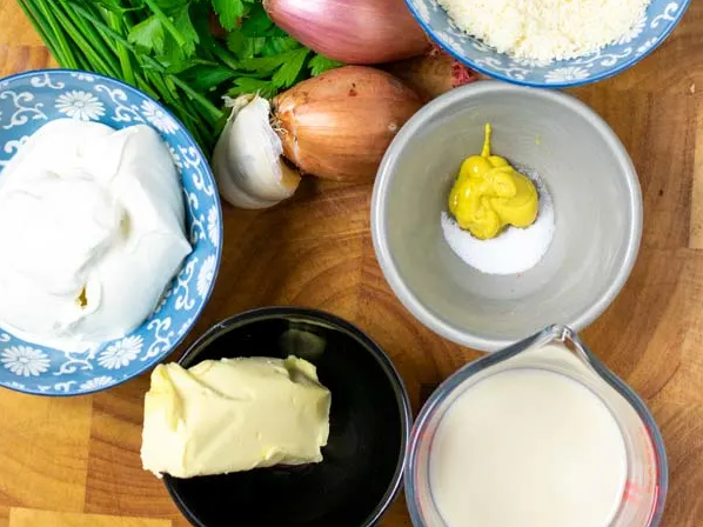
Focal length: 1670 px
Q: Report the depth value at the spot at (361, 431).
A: 63.6 cm.
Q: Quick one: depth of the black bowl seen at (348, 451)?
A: 63.8 cm.
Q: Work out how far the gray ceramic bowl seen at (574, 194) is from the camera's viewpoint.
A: 64.2 cm.
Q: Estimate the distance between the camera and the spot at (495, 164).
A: 63.7 cm.
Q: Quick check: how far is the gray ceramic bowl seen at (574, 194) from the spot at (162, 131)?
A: 15.9 cm.
